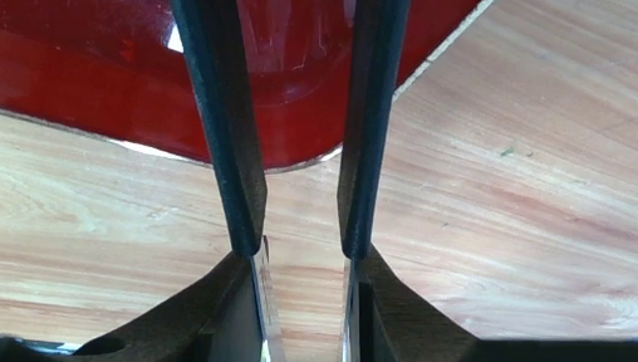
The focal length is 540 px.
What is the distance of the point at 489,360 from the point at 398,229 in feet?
0.674

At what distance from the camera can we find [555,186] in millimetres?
212

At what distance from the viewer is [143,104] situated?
5.75 inches

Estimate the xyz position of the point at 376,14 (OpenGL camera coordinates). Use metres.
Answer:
(0.009, 0.026, -0.083)

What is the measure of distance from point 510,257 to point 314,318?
0.125 m

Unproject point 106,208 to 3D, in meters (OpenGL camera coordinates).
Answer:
(-0.083, -0.010, -0.211)

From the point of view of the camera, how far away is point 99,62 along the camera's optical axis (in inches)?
5.61

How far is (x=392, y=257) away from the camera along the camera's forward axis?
0.854 ft

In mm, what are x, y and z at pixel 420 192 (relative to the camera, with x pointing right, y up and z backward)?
(40, -5, -211)

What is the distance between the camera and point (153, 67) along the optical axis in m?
0.146

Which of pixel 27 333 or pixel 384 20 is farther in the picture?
pixel 27 333

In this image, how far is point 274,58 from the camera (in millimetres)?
146

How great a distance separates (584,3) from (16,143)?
0.569 feet

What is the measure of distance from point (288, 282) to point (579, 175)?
5.85 inches

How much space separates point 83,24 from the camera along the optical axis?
13.3 centimetres

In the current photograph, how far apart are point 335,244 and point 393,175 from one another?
6.0cm

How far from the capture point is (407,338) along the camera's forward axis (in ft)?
0.253

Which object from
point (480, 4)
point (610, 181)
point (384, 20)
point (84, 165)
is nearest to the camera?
point (384, 20)

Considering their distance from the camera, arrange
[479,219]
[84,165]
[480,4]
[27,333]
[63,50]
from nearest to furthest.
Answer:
[480,4] → [63,50] → [84,165] → [479,219] → [27,333]

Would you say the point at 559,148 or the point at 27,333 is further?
the point at 27,333

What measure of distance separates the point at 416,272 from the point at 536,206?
0.249 feet

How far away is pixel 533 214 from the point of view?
0.230 meters

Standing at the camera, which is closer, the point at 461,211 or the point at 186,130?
the point at 186,130
